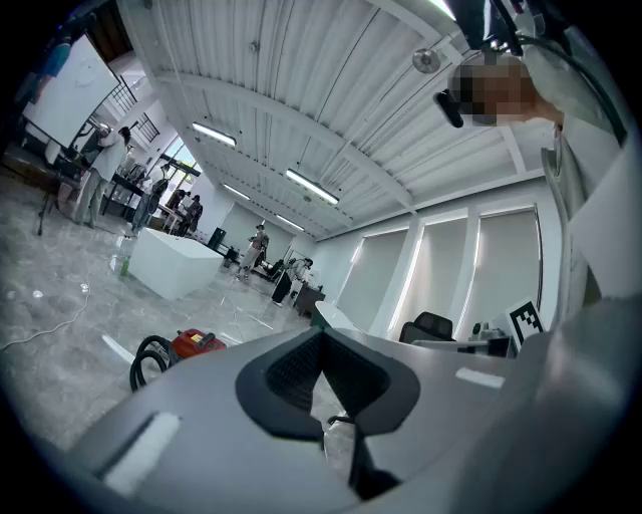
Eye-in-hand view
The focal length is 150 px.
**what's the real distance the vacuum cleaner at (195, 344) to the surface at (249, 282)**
4.05 m

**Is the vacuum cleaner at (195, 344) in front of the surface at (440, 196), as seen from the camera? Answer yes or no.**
Yes

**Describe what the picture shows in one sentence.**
A fisheye view past a grey surface with a black gripper-like part shows a big, bright room where several people stand near tables and equipment, with one person close by at the upper right.

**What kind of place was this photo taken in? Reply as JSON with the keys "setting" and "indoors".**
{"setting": "large workshop-like room with a high ceiling", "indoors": true}

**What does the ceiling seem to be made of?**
Corrugated metal, painted white

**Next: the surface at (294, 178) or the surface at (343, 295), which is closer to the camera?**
The surface at (294, 178)

